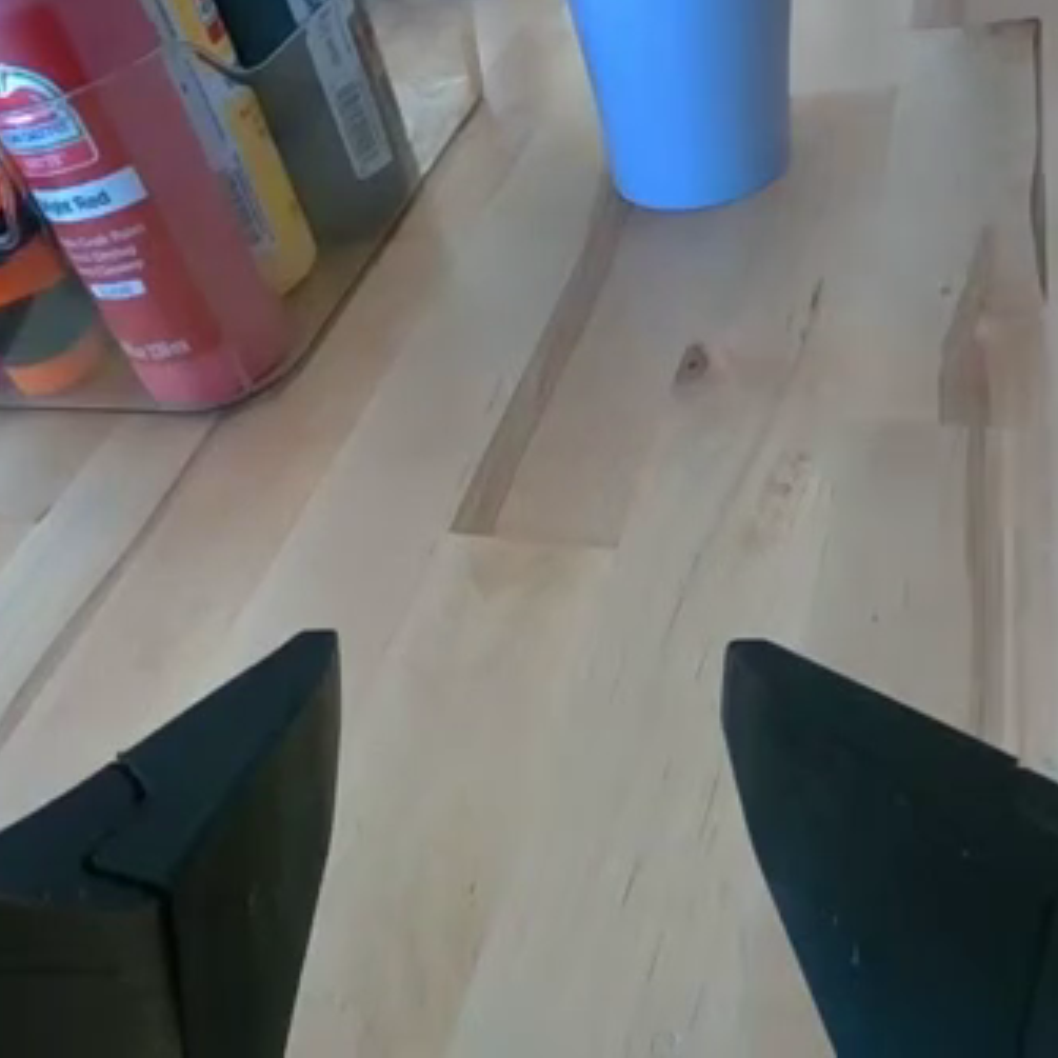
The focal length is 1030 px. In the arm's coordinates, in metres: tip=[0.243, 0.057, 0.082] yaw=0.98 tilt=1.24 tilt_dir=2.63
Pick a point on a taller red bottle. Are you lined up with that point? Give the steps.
Taller red bottle: pixel (67, 162)
Where the gripper would land if lowered vertically: (633, 1028)
Offset right in the image: about -0.103 m
Offset up in the image: about 0.179 m
Image right, in the arm's axes = (cos(yaw), sin(yaw)) = (cos(0.98), sin(0.98)) = (0.557, 0.830)
Image up, in the arm's axes = (-sin(yaw), cos(yaw)) = (-0.830, 0.557)
Move = offset right * image right + offset up * image up = -0.103 * (0.557, 0.830) + 0.179 * (-0.830, 0.557) = (-0.206, 0.014) m
Goal = tip + move = (0.243, 0.057) + (-0.206, 0.014) = (0.037, 0.071) m
Length of the move = sqrt((-0.206)^2 + 0.014^2) = 0.206 m
Lined up (within 0.02 m)? 0.206 >= 0.02, so no
